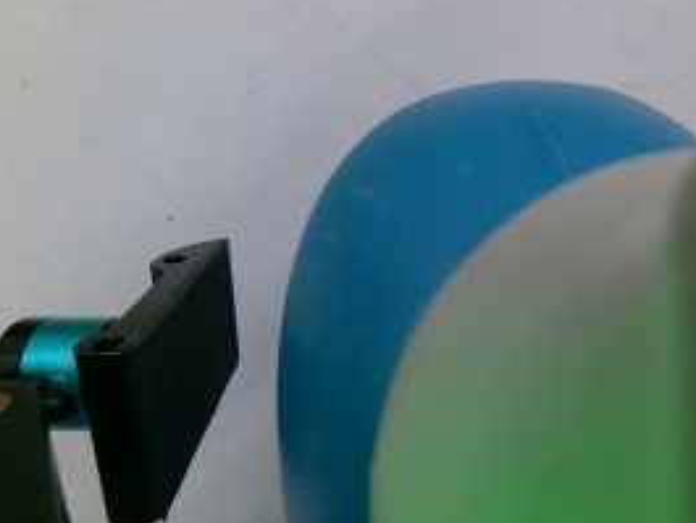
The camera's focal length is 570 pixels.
Q1. distance camera the point at (38, 277)
Answer in mm. A rough figure will do.
A1. 224 mm

Q2. Report the point-to-point distance between the point at (369, 116) and the point at (87, 303). Answer in mm. A rough figure will do.
A2. 128 mm

Q3. In this picture, how far from the camera is the point at (245, 469)? Answer in mm. A rough figure will do.
A3. 208 mm

